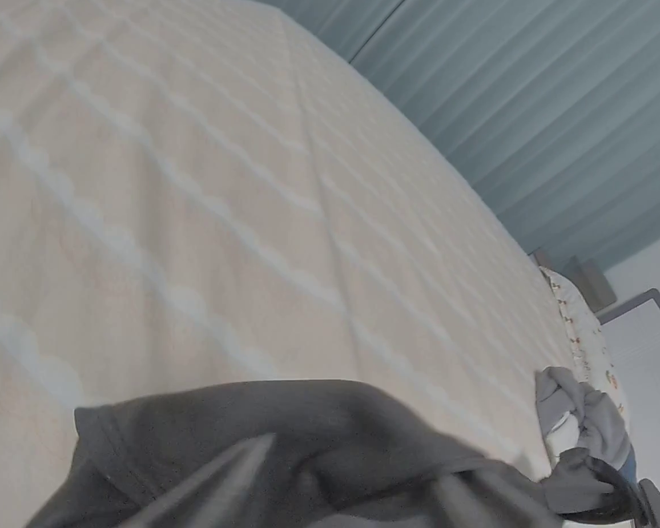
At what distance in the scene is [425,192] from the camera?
56.1cm

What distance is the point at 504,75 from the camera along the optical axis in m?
0.994

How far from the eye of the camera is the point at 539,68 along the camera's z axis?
925 millimetres

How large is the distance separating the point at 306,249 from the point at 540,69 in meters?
1.359

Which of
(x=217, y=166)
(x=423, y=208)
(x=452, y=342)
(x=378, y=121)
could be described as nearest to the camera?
(x=217, y=166)

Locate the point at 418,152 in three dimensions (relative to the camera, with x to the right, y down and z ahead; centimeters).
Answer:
(23.0, -29.5, 74.1)

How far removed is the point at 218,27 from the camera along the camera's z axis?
43.5 cm

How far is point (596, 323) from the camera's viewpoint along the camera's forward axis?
38.80 inches

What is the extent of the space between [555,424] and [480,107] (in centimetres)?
122.5

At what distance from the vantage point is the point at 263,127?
1.039 ft

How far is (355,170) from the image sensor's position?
0.400 m

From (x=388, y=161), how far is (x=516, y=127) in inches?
39.19

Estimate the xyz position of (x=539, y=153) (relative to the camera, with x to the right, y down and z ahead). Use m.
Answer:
(0.931, -0.516, 1.119)

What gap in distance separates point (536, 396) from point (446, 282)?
27.0cm

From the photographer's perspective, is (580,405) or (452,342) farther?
(580,405)

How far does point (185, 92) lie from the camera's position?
26.6 cm

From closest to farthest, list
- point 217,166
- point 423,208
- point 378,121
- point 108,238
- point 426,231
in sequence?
point 108,238, point 217,166, point 426,231, point 423,208, point 378,121

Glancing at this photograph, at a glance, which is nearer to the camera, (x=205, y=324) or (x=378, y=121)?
(x=205, y=324)

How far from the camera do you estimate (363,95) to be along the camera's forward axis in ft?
2.403

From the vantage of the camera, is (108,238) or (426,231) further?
(426,231)

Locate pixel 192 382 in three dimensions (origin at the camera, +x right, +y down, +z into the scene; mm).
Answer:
(-71, 59, 135)

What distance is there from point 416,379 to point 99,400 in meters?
0.229

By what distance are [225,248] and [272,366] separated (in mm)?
86
